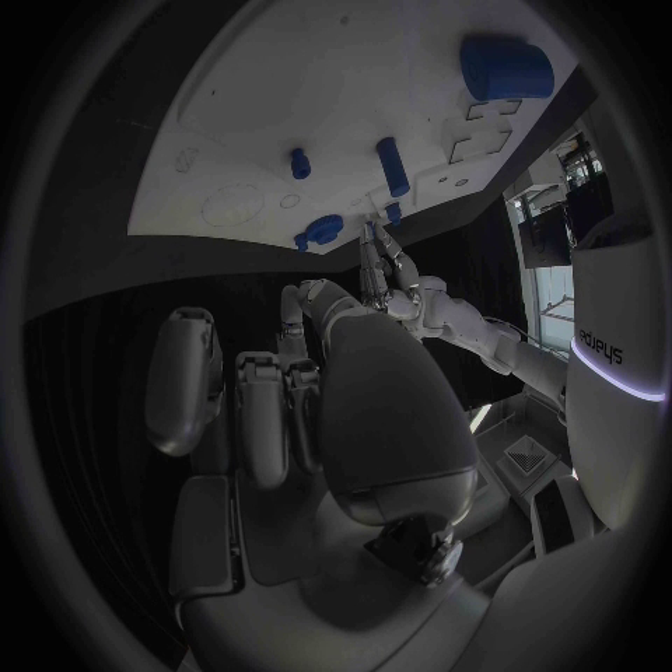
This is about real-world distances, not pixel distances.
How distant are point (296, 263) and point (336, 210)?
0.21 m

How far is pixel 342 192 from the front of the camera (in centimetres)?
20.0

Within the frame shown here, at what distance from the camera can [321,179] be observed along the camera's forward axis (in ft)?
0.47

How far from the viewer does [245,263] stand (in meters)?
0.30

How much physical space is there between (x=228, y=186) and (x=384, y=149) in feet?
0.41

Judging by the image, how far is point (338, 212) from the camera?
0.25 m

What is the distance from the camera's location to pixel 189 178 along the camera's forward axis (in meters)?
0.09

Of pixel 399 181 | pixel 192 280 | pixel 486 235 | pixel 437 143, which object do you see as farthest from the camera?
pixel 486 235

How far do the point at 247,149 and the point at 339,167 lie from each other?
0.08 m

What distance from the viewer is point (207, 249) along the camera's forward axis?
7.69 inches

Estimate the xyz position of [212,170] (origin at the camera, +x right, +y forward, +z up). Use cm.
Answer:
(-8.4, 9.7, 9.3)

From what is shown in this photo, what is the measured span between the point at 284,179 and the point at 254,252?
16.7cm

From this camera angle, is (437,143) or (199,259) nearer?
(437,143)

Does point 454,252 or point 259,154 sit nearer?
point 259,154

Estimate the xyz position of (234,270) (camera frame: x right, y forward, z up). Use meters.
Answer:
(-0.175, 0.307, 0.093)

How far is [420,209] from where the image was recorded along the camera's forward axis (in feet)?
1.04

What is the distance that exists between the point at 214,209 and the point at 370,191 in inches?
7.27

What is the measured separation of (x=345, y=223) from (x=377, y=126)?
0.20 meters

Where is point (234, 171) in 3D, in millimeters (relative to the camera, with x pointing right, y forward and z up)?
(-72, 110, 98)

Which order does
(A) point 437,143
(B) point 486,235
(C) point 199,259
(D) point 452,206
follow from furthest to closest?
(B) point 486,235
(D) point 452,206
(C) point 199,259
(A) point 437,143

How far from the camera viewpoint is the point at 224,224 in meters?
0.17

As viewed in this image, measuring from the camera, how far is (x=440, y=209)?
1.155 ft
